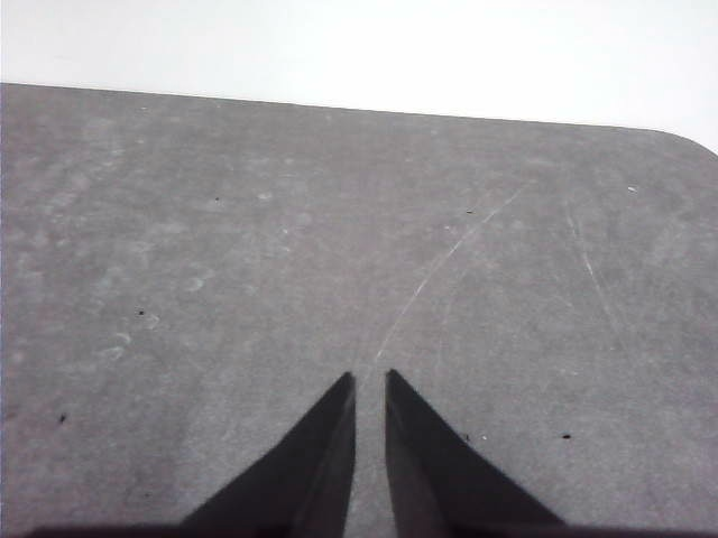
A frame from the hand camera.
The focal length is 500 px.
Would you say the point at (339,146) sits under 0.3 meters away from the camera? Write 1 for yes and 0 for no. 0
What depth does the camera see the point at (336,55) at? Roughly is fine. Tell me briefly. Close to 0.65 meters.
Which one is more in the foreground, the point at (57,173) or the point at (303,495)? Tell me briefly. The point at (303,495), by the look of it.
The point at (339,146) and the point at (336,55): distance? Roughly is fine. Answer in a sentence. I'd say 0.16 meters.
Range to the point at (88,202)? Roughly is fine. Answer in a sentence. The depth is 0.42 meters.
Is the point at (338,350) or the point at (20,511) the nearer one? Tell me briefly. The point at (20,511), I think.
